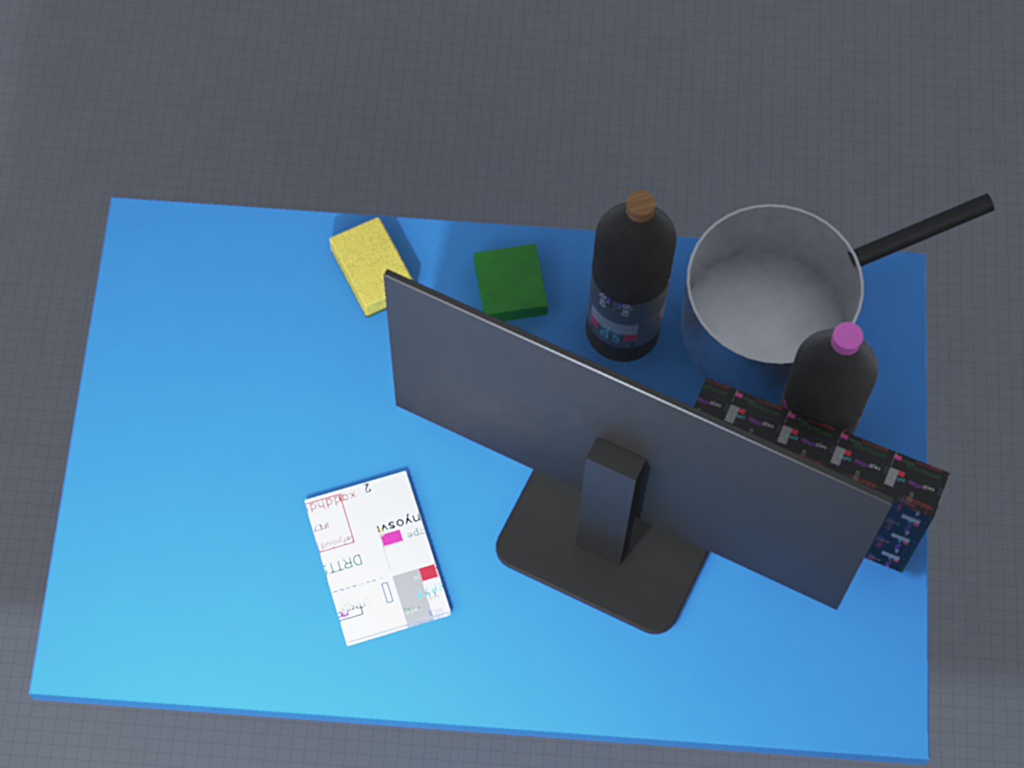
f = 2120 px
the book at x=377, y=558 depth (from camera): 2.4 metres
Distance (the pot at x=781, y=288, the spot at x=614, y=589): 0.4 metres
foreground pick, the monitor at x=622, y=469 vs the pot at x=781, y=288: The monitor
